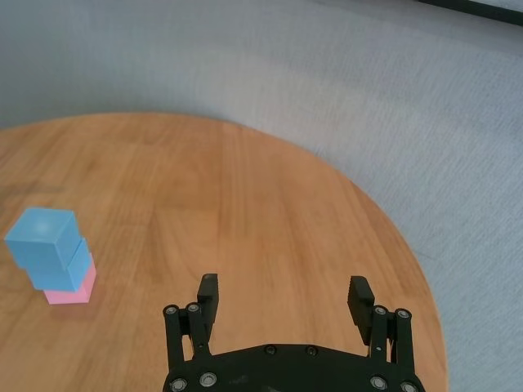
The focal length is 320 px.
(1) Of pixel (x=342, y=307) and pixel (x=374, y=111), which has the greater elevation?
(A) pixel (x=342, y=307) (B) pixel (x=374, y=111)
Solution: B
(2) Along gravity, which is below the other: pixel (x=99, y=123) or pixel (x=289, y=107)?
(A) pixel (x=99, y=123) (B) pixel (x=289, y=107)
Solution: A
